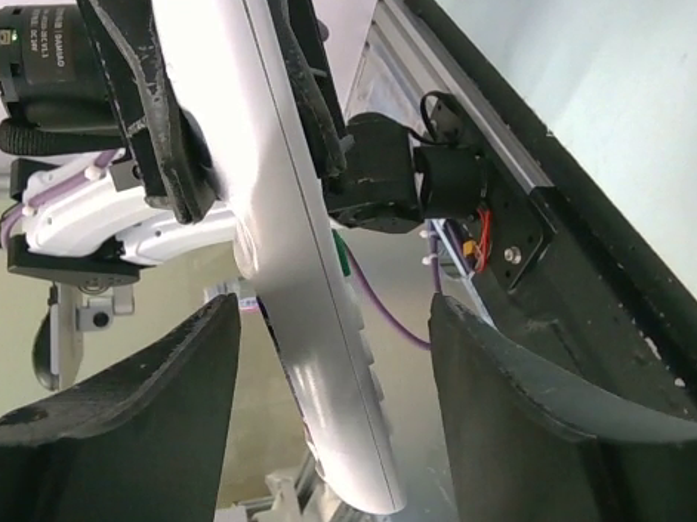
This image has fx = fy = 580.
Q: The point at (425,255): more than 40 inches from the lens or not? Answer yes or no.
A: No
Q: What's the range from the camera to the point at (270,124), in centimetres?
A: That's 10.5 centimetres.
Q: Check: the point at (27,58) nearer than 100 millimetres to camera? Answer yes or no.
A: No
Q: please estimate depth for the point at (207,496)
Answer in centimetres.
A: 11.1 centimetres or so.
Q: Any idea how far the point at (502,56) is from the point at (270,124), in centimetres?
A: My estimate is 42.9 centimetres.
